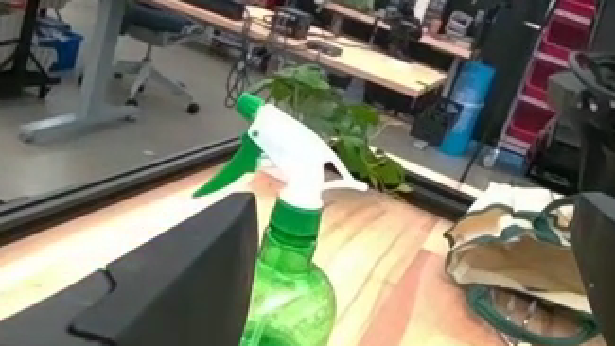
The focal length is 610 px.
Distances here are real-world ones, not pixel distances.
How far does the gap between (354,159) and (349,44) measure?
2.021 m

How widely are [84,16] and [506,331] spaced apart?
148.97 inches

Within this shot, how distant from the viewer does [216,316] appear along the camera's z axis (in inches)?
3.49

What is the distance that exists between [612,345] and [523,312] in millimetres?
513

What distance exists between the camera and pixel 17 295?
0.414 metres

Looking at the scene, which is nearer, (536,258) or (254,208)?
(254,208)

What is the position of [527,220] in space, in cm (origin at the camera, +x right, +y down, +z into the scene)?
(20.6, 4.4, 56.4)

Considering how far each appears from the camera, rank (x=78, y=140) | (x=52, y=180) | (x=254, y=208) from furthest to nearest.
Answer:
(x=78, y=140)
(x=52, y=180)
(x=254, y=208)

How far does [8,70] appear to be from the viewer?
3.056 metres

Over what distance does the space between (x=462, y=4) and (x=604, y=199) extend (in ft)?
13.558

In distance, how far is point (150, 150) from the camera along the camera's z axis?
3.043 meters

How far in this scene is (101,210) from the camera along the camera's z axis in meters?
0.549

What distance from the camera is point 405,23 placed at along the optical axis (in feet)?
10.875

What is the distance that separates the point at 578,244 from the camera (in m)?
0.103

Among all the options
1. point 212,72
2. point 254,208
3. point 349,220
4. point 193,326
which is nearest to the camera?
point 193,326

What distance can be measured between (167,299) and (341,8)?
3.793 m

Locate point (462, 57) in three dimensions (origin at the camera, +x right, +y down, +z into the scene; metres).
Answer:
(0.917, -0.679, 3.502)

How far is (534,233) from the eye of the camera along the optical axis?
0.540m

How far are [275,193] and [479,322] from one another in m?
0.266

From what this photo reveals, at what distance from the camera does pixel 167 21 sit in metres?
3.266

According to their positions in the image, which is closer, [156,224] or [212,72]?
[156,224]

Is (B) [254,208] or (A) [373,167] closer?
(B) [254,208]

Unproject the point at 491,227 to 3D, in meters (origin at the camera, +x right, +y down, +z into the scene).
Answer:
(0.173, 0.051, 0.568)
